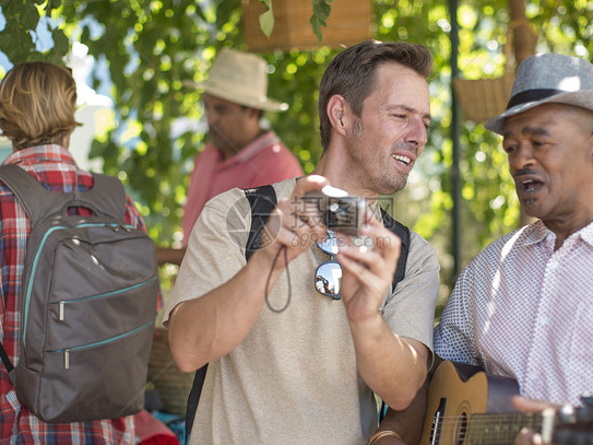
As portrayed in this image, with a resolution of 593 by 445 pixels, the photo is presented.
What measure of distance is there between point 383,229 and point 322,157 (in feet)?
1.48

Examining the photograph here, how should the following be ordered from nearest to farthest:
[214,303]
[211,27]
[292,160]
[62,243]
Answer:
[214,303], [62,243], [292,160], [211,27]

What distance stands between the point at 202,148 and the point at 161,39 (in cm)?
86

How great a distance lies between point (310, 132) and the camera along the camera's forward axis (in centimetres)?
573

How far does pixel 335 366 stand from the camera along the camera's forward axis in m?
1.89

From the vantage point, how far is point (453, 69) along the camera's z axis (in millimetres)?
4571

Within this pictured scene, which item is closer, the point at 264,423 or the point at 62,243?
the point at 264,423

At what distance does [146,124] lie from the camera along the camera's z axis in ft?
18.1

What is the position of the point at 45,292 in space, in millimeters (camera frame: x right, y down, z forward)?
(-646, 180, 2305)

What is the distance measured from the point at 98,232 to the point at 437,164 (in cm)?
478

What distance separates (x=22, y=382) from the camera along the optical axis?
2300 millimetres

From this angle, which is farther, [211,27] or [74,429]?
[211,27]

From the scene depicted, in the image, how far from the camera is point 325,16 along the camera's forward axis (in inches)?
112

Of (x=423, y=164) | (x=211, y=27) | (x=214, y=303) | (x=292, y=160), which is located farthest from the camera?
(x=423, y=164)

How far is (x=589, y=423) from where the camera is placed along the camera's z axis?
4.86 feet

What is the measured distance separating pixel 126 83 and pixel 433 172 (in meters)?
3.71

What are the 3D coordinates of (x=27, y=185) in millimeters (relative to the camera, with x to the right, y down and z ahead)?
(-720, -100, 2404)

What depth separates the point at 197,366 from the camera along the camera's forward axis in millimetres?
1859

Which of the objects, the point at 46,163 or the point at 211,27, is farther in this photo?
the point at 211,27

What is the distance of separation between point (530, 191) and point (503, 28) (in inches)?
188

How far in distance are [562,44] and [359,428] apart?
208 inches

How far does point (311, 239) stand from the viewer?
1705 mm

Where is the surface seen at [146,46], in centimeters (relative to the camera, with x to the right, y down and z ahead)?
(-81, -95, 484)
